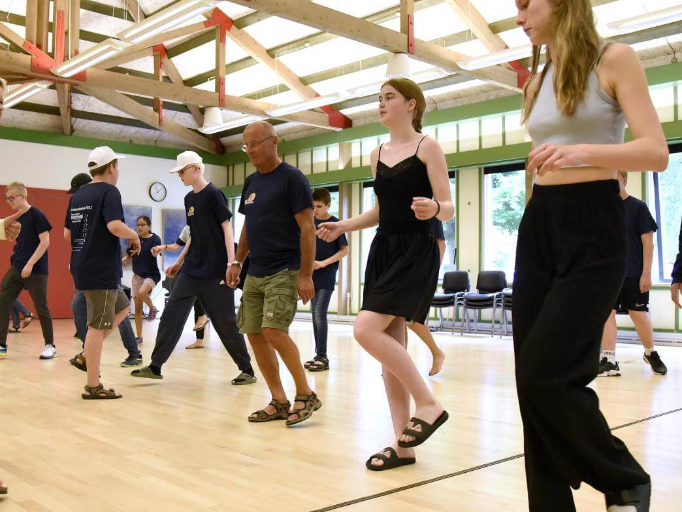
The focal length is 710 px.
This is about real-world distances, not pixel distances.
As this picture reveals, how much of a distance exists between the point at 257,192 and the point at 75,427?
57.7 inches

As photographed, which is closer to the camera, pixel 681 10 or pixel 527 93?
pixel 527 93

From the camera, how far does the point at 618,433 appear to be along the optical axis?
137 inches

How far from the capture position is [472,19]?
10.4 m

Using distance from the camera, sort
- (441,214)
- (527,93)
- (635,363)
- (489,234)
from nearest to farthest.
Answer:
(527,93) → (441,214) → (635,363) → (489,234)

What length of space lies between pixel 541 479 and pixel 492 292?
9.70 m

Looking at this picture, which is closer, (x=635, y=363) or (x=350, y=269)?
(x=635, y=363)

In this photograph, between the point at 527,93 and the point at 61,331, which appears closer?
the point at 527,93

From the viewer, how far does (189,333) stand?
32.5 feet

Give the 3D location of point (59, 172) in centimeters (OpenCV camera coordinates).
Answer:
(-572, -169, 1411)

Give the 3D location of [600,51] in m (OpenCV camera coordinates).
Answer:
(0.57, -0.45, 1.63)

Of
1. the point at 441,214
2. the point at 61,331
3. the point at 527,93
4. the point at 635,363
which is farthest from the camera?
the point at 61,331

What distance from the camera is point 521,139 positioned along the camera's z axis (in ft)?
39.5

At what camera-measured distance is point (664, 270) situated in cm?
1062

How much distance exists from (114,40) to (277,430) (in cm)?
666

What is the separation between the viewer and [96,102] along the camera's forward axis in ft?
48.0

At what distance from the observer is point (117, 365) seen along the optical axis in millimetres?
5854

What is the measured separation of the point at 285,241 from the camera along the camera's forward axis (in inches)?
142

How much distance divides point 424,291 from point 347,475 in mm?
741

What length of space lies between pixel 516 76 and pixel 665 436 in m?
8.95

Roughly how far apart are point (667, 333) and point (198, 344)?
653 centimetres

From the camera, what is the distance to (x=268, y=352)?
371 centimetres

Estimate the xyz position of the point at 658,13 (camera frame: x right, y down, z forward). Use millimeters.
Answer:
(3227, -2474, 7651)
